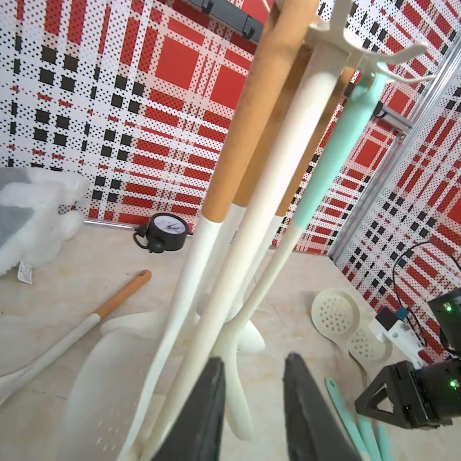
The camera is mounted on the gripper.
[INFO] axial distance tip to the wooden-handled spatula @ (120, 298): 271 mm
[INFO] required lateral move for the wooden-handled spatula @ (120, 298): left
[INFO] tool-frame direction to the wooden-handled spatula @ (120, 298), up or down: down
